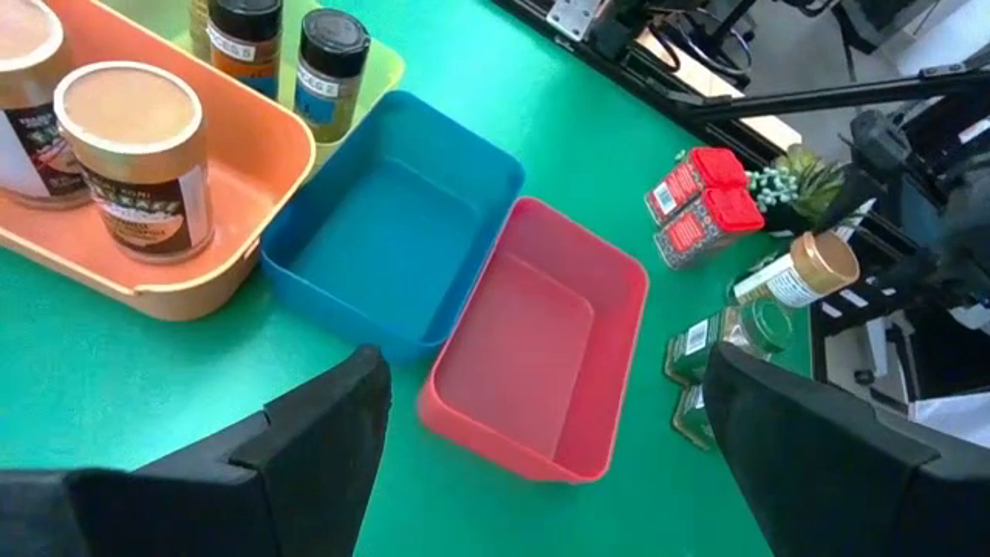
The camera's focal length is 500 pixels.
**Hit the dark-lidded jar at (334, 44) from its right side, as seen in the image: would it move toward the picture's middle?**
No

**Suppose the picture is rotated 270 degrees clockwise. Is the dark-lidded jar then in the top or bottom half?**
Bottom

